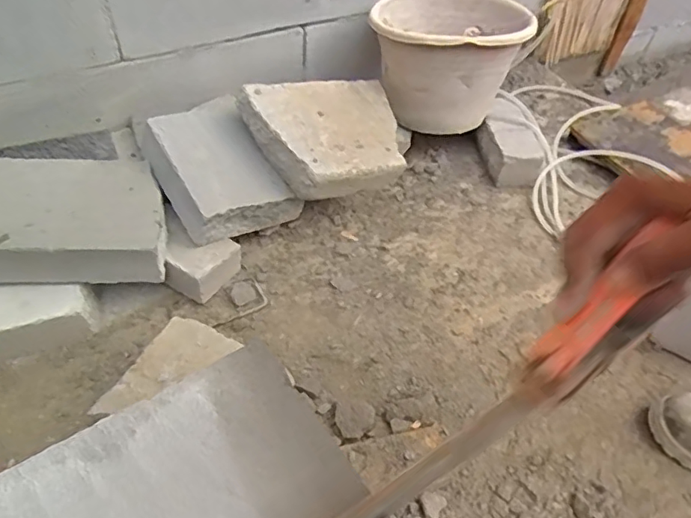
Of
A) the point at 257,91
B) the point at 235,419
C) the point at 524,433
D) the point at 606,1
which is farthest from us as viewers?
the point at 606,1

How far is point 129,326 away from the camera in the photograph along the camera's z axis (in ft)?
2.84

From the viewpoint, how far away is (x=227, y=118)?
0.96m

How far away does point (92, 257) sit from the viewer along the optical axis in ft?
2.57

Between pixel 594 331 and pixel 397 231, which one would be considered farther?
pixel 397 231

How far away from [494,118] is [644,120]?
0.35 meters

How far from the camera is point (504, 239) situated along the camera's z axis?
104.9cm

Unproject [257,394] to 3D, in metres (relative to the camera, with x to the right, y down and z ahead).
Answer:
(-0.056, 0.085, 0.347)

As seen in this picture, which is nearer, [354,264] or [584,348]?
[584,348]

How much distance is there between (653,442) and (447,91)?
2.125 ft

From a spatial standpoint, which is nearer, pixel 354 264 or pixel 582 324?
pixel 582 324

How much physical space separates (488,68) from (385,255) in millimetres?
387

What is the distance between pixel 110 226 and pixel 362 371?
42.9cm

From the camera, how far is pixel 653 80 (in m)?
1.79

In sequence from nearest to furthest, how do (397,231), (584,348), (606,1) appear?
1. (584,348)
2. (397,231)
3. (606,1)

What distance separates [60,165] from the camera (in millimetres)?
890

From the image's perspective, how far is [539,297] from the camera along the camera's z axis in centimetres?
95.3

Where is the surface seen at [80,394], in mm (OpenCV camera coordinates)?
(-384, 196, 785)

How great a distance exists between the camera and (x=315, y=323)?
0.89 metres

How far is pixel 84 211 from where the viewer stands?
2.671 feet

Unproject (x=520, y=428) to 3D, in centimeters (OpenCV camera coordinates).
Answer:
(24.1, 23.5, 78.0)

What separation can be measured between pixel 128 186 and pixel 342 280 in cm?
38.0

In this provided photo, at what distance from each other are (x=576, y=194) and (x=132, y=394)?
907 millimetres
